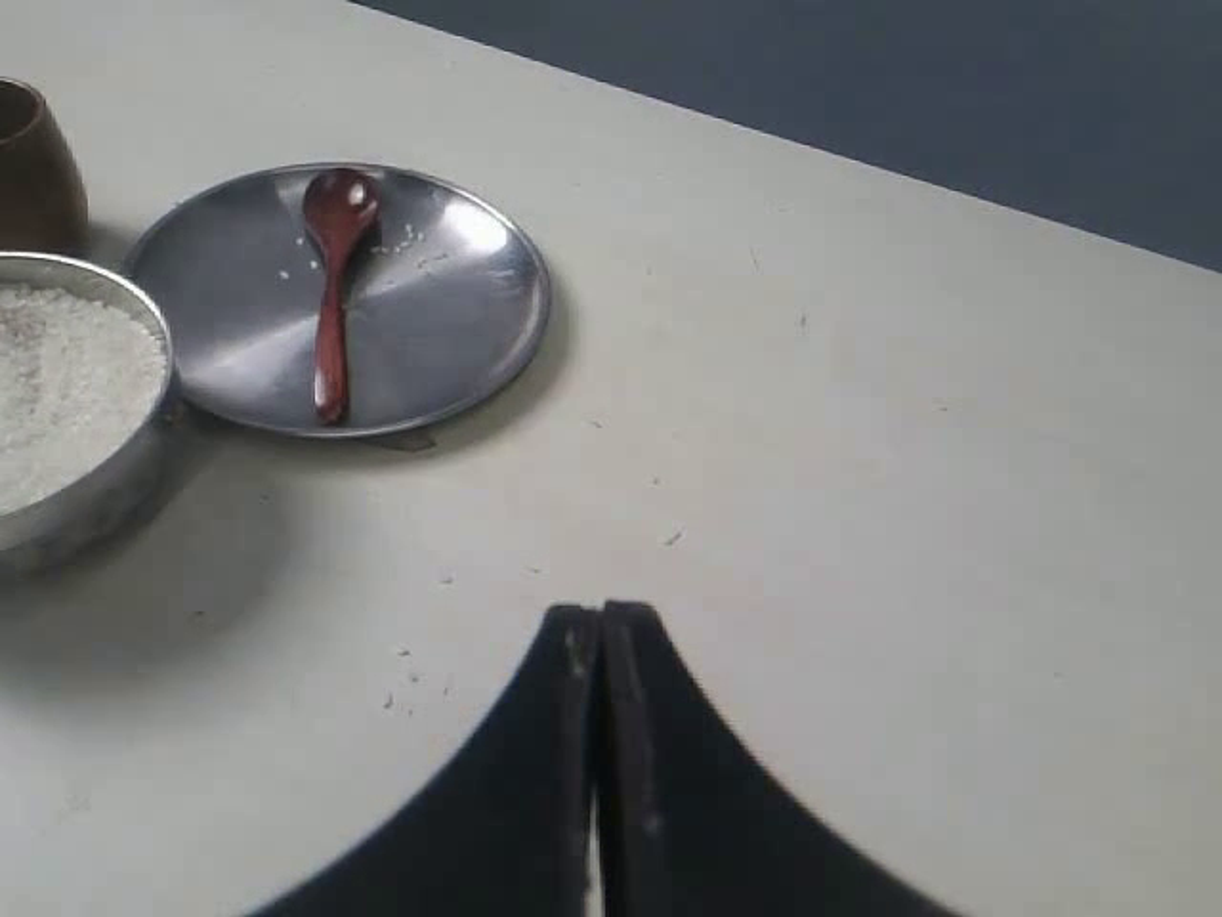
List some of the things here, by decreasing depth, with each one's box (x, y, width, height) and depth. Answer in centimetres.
1. red spoon: [304, 168, 74, 256], 49.8 cm
2. gray metal plate: [126, 164, 424, 273], 47.8 cm
3. white rice: [0, 285, 166, 229], 35.9 cm
4. metal bowl: [0, 252, 178, 327], 30.9 cm

